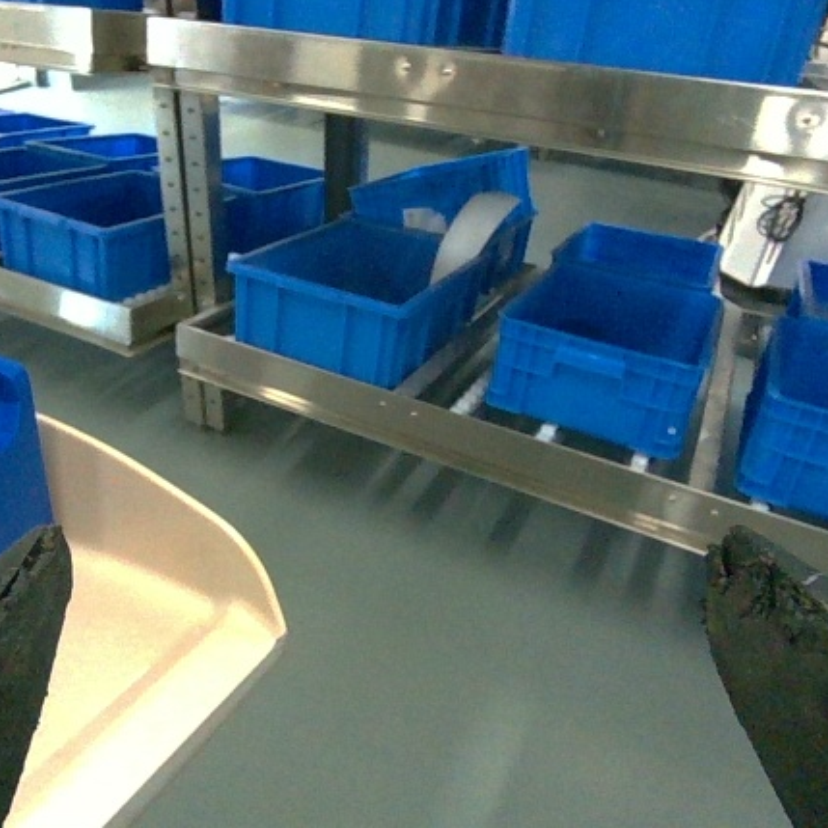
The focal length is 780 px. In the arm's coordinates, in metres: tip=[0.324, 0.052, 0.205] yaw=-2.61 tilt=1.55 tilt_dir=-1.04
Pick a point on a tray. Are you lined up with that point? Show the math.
Tray: at (143, 616)
Where the gripper would land if lowered straight down: below the picture
Offset right in the picture ~ -0.060 m
Offset up in the picture ~ 0.100 m
Picture right, in the arm's axes = (cos(yaw), sin(yaw)) = (cos(-2.61), sin(-2.61)) = (-0.862, -0.507)
Picture up, in the arm's axes = (-sin(yaw), cos(yaw)) = (0.507, -0.862)
Move = offset right * picture right + offset up * picture up = -0.060 * (-0.862, -0.507) + 0.100 * (0.507, -0.862) = (0.102, -0.056) m
Goal = tip + move = (0.324, 0.052) + (0.102, -0.056) = (0.426, -0.004) m
Length of the move = sqrt(0.102**2 + (-0.056)**2) = 0.116 m
Lined up (within 0.02 m)? 0.116 >= 0.02, so no
